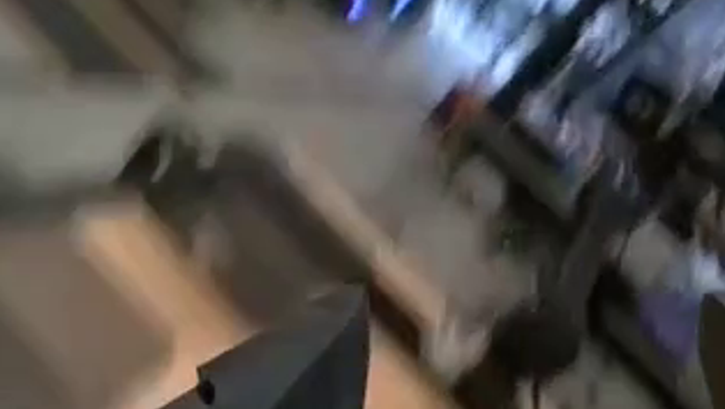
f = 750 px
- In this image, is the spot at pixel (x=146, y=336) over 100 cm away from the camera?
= No
